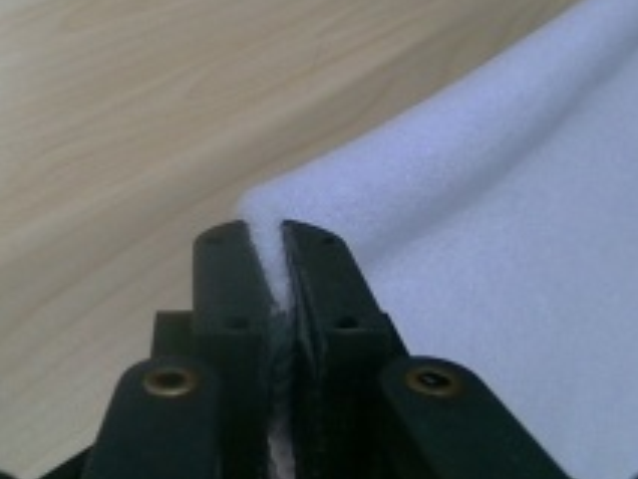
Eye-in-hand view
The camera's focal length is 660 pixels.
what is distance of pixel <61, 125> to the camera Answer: 25.8 centimeters
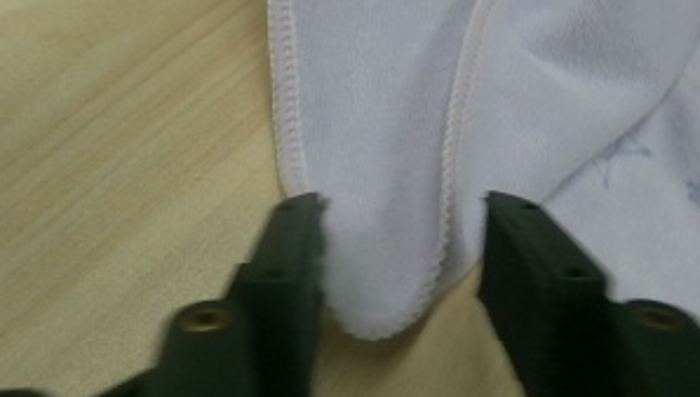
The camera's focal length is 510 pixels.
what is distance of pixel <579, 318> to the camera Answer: 7.1 centimeters
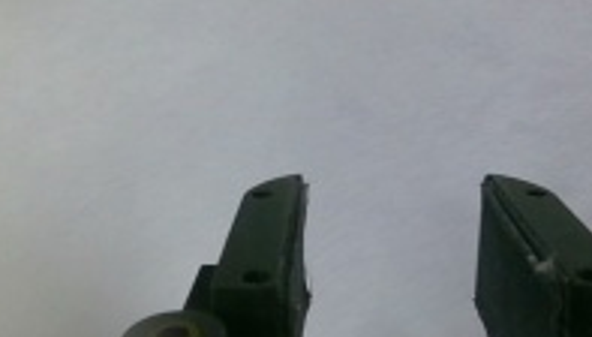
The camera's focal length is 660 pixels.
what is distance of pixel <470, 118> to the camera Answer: 20.3 centimeters
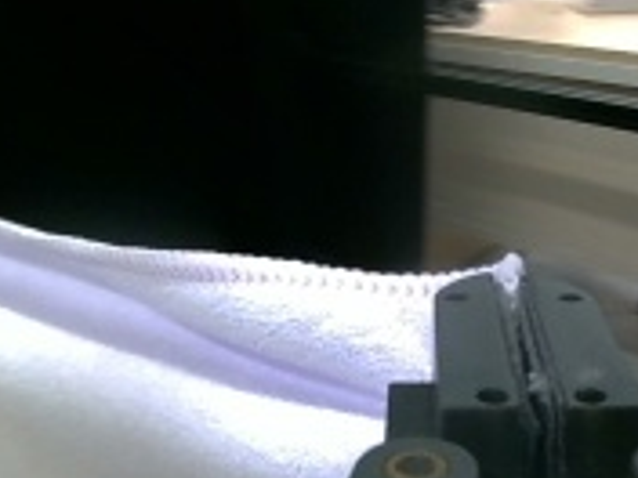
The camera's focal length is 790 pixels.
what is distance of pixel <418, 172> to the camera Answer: 148.6 centimeters
